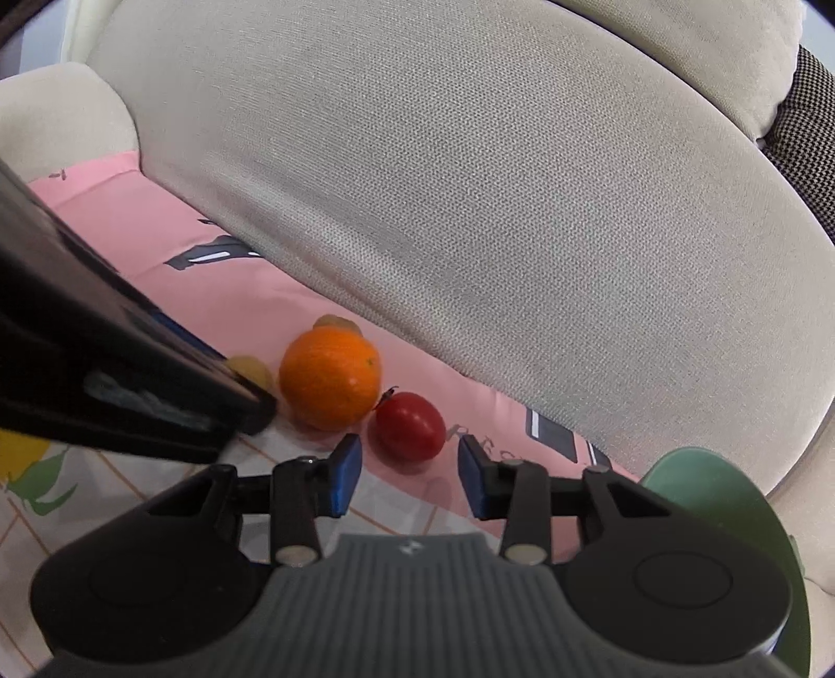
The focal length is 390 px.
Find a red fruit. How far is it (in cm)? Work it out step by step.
Location: (409, 424)
Edges: (392, 460), (424, 397)
Apparent size = √((424 - 392)² + (460 - 397)²) = 71 px
True size ≈ 3.3 cm
Depth = focal length · true size / apparent size = 390 · 3.3 / 71 = 18.1 cm
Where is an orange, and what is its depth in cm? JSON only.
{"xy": [330, 380], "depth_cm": 15.2}
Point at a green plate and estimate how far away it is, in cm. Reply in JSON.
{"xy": [720, 501], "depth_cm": 15.2}
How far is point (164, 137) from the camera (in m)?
0.276
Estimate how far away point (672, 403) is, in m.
0.244
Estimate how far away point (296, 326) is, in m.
0.216
